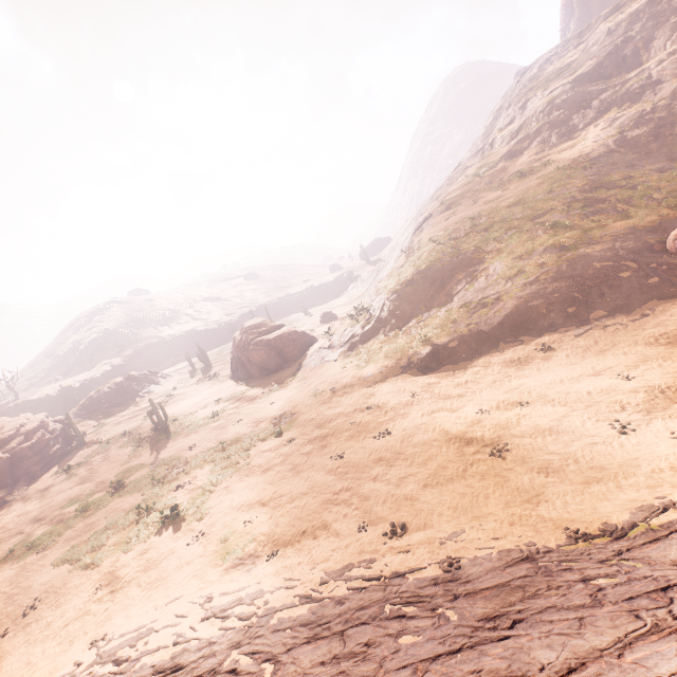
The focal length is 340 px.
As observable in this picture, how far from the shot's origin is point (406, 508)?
10.5m

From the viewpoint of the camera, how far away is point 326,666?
495cm

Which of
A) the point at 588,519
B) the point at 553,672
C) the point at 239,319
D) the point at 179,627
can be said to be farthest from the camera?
the point at 239,319

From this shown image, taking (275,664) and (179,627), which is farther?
(179,627)

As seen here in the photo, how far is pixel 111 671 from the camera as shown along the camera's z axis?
7.41 metres

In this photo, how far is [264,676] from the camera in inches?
205

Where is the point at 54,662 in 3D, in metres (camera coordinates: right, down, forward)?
(-8.20, 9.36, 9.77)

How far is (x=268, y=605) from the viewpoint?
7.96 metres

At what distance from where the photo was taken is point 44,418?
107ft

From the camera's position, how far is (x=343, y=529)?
1054 cm

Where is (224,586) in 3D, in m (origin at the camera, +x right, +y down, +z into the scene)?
(-3.25, 7.08, 9.66)

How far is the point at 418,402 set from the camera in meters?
16.3

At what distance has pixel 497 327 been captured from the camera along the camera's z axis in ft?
60.9

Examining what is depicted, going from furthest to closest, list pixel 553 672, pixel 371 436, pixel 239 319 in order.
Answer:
pixel 239 319, pixel 371 436, pixel 553 672

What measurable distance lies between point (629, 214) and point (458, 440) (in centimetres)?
1873

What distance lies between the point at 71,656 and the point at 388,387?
15.2m

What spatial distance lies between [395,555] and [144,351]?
245 ft

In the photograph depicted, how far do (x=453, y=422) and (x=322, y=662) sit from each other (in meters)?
10.1

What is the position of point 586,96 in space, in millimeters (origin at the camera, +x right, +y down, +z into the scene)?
(25900, -25238, 35344)

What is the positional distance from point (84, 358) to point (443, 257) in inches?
3163

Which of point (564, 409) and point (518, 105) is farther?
point (518, 105)

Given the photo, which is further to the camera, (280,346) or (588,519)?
(280,346)

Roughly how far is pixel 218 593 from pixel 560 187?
102 ft
